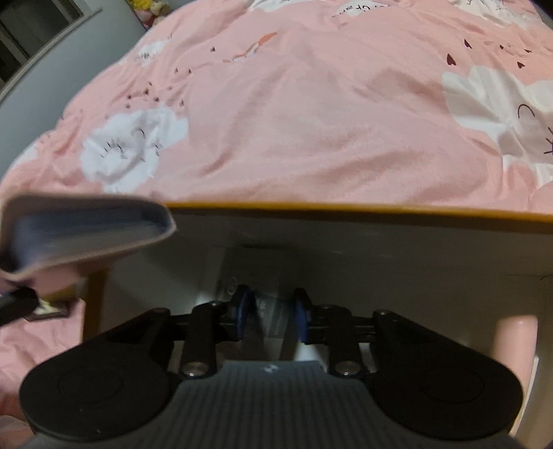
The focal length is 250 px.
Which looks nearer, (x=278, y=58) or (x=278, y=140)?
(x=278, y=140)

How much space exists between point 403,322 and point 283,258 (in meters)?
0.079

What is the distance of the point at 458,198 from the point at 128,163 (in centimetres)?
41.8

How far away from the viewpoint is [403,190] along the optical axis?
0.497ft

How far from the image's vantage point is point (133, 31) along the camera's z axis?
4.453ft

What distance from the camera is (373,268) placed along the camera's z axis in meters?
0.167

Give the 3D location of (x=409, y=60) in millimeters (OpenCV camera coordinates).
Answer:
(133, -166, 183)

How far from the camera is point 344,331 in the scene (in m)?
0.079

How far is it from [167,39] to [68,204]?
701 millimetres

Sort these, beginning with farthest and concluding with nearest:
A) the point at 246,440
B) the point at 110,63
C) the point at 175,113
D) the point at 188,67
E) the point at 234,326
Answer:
the point at 110,63 → the point at 188,67 → the point at 175,113 → the point at 234,326 → the point at 246,440

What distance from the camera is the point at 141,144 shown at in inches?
14.21

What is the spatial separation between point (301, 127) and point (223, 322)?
16.0 centimetres

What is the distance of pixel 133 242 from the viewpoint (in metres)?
0.077

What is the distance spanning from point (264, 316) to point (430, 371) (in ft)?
0.321

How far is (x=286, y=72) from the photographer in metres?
0.216

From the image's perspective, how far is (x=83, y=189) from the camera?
335mm

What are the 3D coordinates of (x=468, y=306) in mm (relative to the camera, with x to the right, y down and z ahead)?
(127, 48, 128)

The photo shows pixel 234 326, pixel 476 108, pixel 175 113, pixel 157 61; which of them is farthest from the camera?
pixel 157 61

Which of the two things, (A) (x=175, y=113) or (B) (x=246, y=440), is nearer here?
(B) (x=246, y=440)

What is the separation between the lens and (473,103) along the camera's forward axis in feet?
0.509

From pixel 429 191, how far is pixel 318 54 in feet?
0.608

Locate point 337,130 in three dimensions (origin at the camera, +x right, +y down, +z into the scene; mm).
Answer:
(49, -77, 180)

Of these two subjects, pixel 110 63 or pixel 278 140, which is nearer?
pixel 278 140
